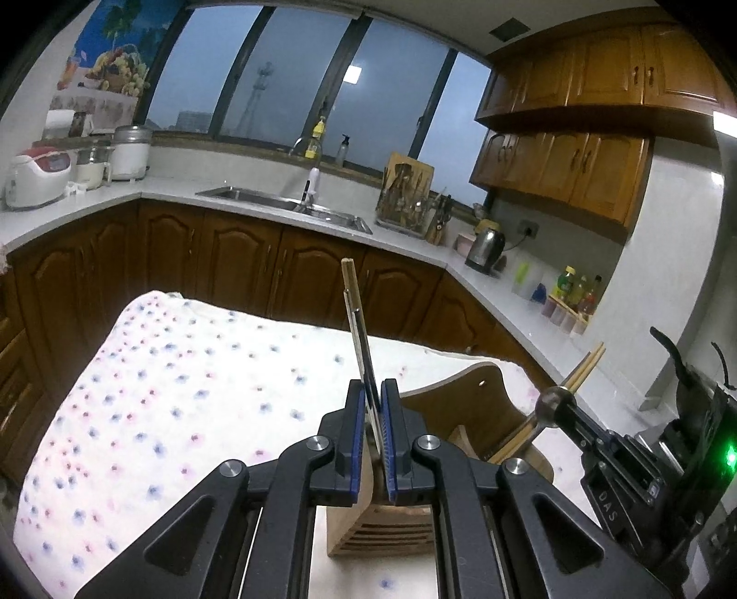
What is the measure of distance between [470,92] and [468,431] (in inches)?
91.41

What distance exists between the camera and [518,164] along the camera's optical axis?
1315mm

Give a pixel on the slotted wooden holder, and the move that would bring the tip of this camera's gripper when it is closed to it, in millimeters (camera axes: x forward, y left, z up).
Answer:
(479, 406), offset (84, -91, -44)

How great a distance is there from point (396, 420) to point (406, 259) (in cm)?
127.6

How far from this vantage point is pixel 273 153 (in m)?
1.51

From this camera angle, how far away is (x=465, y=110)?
169.6cm

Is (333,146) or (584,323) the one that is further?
(333,146)

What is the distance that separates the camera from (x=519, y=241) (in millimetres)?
1544

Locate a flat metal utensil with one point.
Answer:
(357, 332)

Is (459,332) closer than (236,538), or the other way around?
(236,538)

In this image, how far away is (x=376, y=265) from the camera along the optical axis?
1.32 meters

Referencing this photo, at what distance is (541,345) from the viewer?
707 millimetres

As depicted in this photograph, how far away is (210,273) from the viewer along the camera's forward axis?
1.22 m

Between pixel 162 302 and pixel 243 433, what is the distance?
30.7 centimetres

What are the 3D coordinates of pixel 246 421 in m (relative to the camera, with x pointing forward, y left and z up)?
(0.304, 0.146, -0.133)

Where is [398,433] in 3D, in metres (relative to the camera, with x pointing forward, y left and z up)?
(0.084, -0.009, -0.038)

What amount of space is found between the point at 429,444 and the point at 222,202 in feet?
4.37

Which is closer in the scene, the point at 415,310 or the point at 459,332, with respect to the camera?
the point at 459,332

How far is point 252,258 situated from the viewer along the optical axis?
4.018 feet
